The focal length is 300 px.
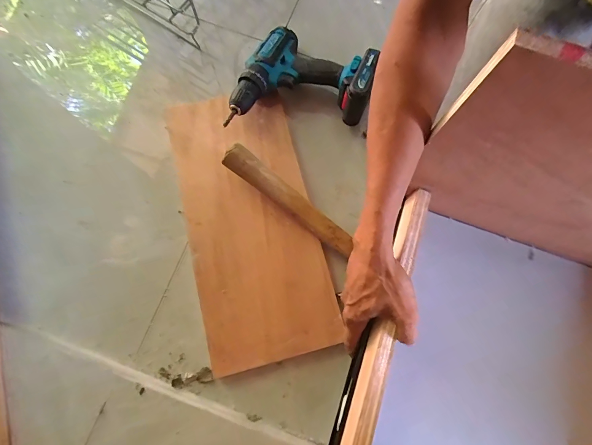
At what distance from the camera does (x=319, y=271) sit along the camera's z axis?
465mm

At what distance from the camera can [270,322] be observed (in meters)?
0.45

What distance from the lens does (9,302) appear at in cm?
44.0

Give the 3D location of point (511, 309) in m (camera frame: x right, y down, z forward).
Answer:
(0.295, 0.119, 0.415)

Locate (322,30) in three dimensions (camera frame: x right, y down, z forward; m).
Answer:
(0.052, -0.374, 0.590)

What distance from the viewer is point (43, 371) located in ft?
1.35

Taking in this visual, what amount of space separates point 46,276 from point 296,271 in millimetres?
376

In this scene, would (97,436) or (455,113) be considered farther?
(97,436)

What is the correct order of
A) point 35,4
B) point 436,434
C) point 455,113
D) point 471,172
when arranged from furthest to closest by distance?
point 35,4, point 436,434, point 471,172, point 455,113

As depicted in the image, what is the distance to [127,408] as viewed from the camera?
1.339 ft

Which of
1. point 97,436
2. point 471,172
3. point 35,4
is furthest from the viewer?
point 35,4

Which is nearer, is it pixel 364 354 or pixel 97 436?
pixel 364 354

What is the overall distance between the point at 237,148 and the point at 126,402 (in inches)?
15.02

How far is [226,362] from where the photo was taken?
425 mm

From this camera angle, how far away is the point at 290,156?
0.50 m

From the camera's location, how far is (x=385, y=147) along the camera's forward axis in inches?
11.88

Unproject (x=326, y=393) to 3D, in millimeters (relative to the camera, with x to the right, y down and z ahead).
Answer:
(44, 248, 439)

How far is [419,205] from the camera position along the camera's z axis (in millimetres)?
376

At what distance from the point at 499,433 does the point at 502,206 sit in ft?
0.87

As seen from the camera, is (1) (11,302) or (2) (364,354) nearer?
(2) (364,354)

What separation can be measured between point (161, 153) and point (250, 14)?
0.34 metres

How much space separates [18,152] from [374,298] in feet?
1.95

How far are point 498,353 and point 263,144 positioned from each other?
451 millimetres
